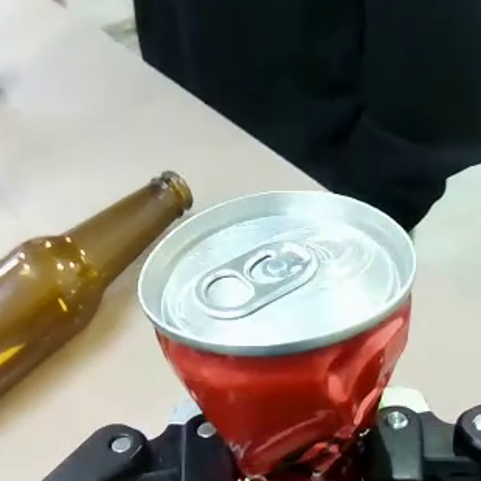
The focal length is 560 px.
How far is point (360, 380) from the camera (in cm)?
10.3
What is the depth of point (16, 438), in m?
0.24
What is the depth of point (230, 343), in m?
0.10
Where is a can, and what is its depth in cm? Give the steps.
Position in the image: (273, 297)
Edges: (189, 390), (410, 240)
Apparent span = √((410 − 189)² + (390 − 240)²) = 267 px
Real span ≈ 5.3 cm
Distance from the camera = focal length × real span / apparent span = 560 × 5.3 / 267 = 11.1 cm
